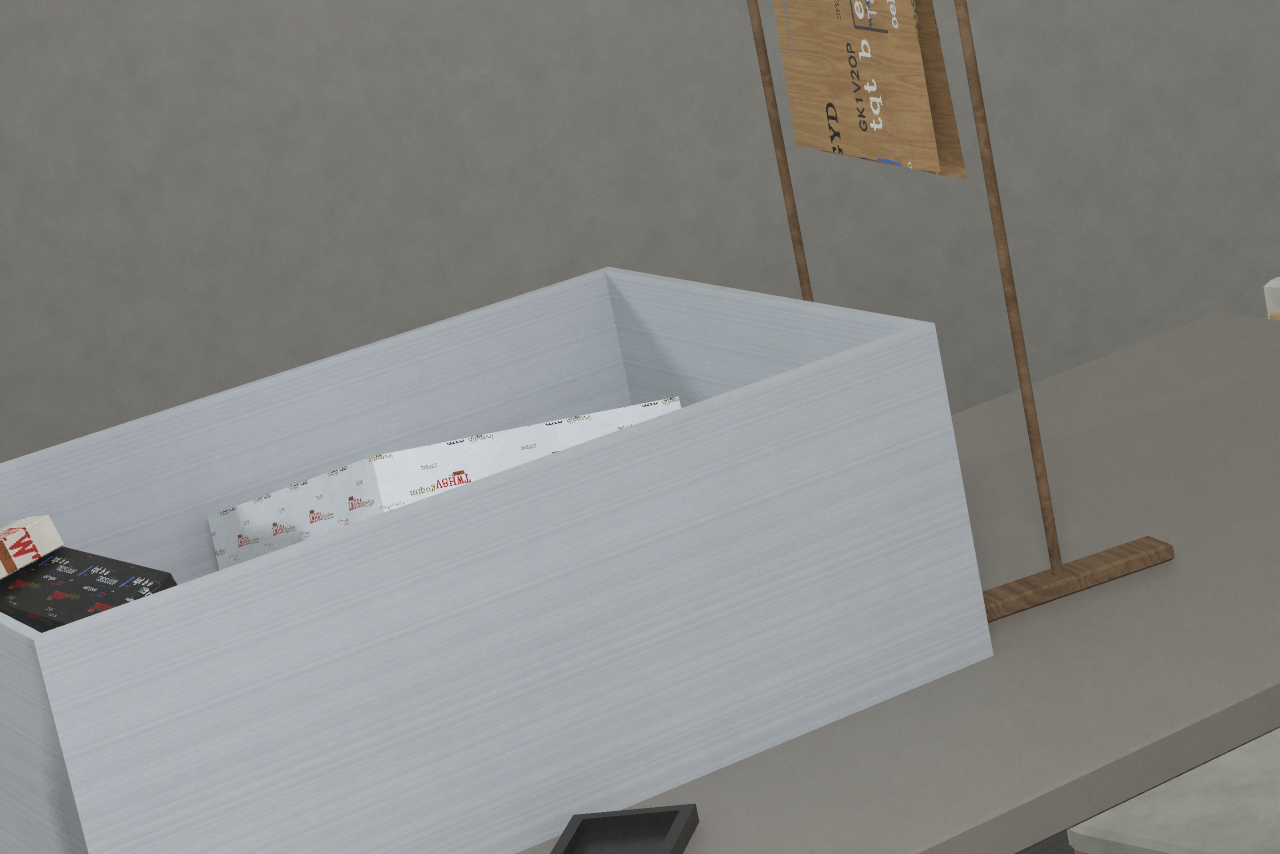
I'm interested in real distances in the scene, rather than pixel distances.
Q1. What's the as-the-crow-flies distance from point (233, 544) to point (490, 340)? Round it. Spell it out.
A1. Twenty-six centimetres

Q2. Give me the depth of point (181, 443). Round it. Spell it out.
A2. Two hundred twenty centimetres

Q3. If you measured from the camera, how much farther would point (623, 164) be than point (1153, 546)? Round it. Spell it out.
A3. Three hundred twelve centimetres

